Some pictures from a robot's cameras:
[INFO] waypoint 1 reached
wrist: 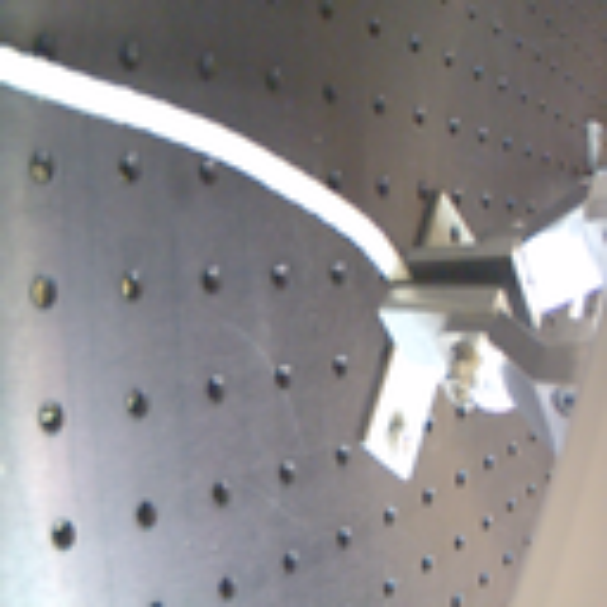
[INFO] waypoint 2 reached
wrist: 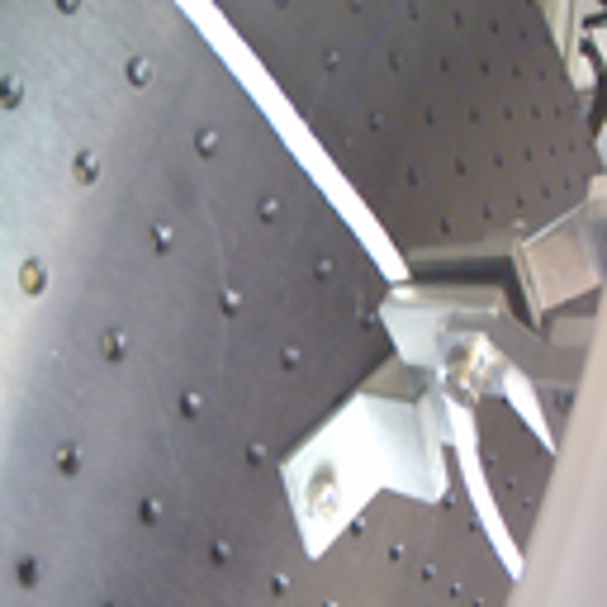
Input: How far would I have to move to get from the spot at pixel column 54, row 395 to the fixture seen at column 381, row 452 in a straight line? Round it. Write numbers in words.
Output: eleven centimetres
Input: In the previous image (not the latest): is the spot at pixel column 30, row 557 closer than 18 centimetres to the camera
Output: yep
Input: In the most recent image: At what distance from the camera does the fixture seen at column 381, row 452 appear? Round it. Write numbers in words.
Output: seventeen centimetres
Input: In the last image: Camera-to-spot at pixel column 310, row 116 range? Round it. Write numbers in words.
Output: sixteen centimetres
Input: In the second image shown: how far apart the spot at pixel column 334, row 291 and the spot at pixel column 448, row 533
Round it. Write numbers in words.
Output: ten centimetres
